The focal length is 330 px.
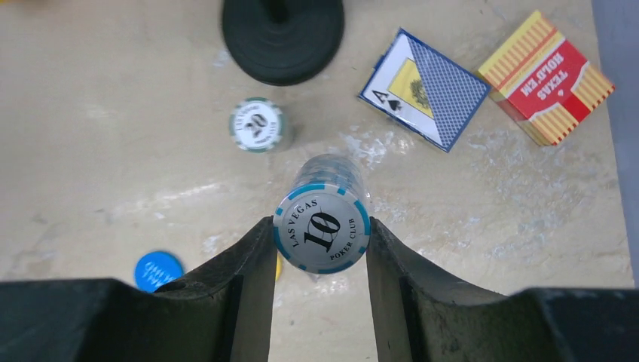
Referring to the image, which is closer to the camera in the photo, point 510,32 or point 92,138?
point 510,32

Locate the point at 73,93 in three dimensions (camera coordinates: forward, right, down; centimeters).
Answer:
(31.1, -24.3, -8.8)

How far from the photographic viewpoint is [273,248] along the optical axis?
0.126m

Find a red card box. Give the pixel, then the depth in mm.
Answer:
(556, 77), 262 mm

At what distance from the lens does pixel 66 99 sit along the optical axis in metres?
0.312

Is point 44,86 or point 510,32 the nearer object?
point 510,32

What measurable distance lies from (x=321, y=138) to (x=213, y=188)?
11.3 centimetres

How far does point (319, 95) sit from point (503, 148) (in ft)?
0.563

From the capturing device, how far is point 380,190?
0.988 ft

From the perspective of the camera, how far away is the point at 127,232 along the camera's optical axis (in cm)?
32.1

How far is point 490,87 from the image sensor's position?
26.6 cm

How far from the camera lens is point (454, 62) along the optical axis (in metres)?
0.266

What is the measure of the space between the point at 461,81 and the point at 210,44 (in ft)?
0.733

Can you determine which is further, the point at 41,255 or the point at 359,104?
the point at 41,255

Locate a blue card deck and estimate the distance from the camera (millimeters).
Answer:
(424, 89), 269 millimeters

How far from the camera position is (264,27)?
0.277 metres

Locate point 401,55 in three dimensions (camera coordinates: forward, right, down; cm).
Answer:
(26.8, 6.2, -10.7)

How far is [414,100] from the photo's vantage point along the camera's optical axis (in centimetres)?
27.0

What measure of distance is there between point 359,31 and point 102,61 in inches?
9.56
